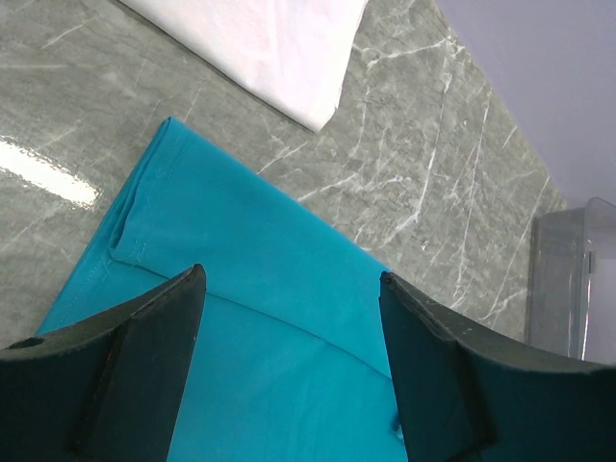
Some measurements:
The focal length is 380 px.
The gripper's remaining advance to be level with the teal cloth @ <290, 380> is 3.5 cm.
